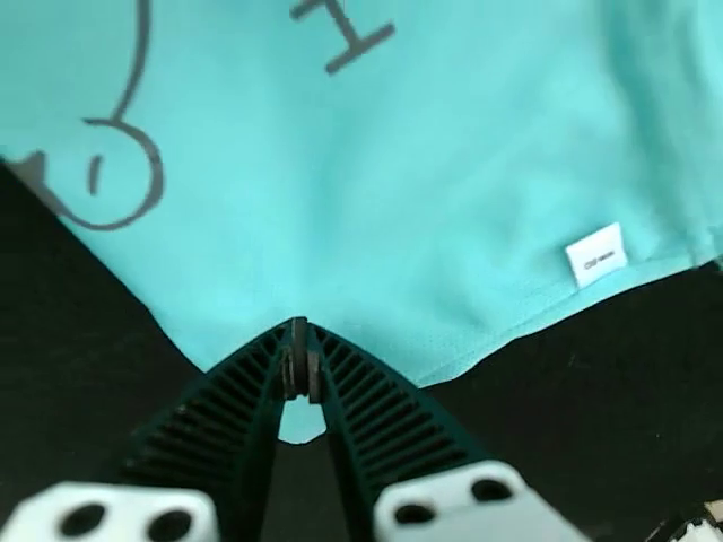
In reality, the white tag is 0.016 meters wide.
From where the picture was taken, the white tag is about 0.154 meters away.
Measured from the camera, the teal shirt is 0.144 meters away.
